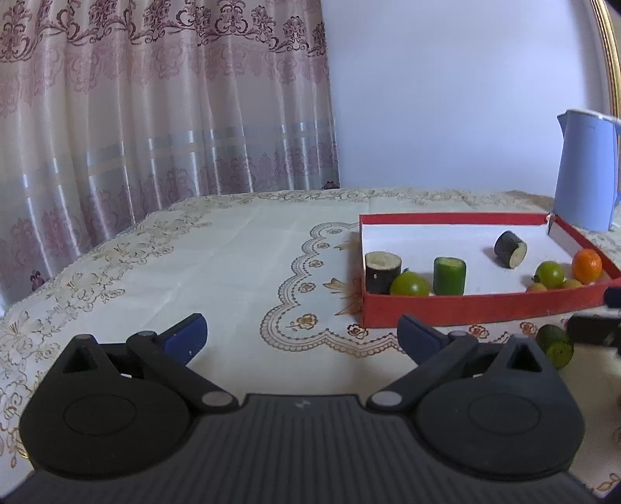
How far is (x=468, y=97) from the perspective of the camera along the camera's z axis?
34.57 inches

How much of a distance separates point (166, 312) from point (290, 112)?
1092 mm

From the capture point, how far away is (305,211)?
20.51 inches

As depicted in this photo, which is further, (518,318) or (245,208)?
(245,208)

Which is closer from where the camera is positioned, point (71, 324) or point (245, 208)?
point (71, 324)

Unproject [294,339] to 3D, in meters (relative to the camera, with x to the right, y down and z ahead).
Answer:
(-0.007, 0.075, 0.225)

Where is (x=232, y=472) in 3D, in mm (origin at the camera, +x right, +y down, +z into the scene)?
(-12, 40, 38)

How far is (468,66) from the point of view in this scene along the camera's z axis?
2.688 feet

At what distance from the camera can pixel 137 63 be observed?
64.1 centimetres

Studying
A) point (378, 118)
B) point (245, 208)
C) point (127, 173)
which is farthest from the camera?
point (378, 118)

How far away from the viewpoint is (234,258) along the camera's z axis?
373 mm

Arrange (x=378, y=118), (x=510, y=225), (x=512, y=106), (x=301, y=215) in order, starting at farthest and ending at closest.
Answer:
(x=378, y=118), (x=512, y=106), (x=301, y=215), (x=510, y=225)

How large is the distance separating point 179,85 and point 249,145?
334 mm

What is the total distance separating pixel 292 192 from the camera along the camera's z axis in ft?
2.161

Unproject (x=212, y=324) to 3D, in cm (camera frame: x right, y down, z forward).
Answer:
(-8.2, 7.1, 24.7)

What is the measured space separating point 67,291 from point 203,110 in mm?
743

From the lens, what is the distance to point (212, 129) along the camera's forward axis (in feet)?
2.933

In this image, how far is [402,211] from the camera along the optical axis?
19.28 inches

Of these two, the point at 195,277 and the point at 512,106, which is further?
the point at 512,106

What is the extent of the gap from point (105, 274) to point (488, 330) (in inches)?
18.39

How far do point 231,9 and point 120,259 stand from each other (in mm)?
909

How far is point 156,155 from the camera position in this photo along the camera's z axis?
2.533ft

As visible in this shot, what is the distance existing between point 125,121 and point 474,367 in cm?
85.1
